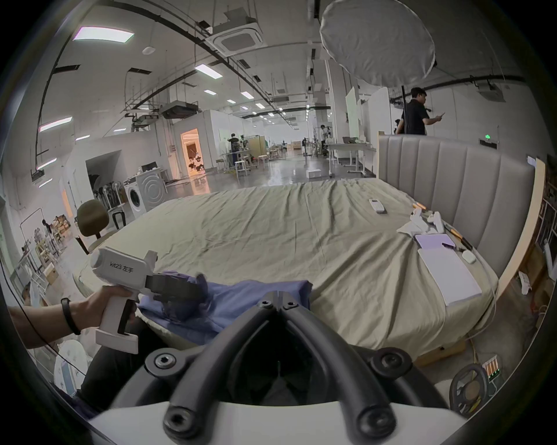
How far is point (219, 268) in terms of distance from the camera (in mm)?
443

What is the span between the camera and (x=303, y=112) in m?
6.377

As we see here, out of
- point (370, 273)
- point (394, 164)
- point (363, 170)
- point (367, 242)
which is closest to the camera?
point (370, 273)

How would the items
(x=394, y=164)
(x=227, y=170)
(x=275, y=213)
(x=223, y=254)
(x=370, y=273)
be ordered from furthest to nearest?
(x=227, y=170)
(x=394, y=164)
(x=275, y=213)
(x=223, y=254)
(x=370, y=273)

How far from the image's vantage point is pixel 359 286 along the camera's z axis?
33.1 centimetres

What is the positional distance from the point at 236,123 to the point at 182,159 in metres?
3.159

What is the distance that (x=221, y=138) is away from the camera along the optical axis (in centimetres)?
672.5

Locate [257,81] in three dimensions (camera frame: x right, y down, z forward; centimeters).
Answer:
(-102.9, -685.5, 600.0)

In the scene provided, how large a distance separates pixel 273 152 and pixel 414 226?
7.130 meters

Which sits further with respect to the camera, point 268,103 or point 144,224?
point 268,103

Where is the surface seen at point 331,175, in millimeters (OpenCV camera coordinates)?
(1133, -1027, 3352)

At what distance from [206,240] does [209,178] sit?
546.1 cm

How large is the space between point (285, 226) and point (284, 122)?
763.7 centimetres

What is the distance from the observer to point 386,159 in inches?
36.58

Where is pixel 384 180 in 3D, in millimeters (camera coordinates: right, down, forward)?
(761, -307, 1003)

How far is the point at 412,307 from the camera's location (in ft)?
0.787

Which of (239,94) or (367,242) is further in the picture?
(239,94)

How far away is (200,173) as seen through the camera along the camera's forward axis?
6894mm

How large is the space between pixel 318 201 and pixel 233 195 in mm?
617

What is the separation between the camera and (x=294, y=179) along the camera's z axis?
3.535 metres

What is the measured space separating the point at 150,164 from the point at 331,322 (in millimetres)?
8550

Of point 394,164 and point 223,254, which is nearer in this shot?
point 223,254

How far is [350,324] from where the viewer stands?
0.253 metres
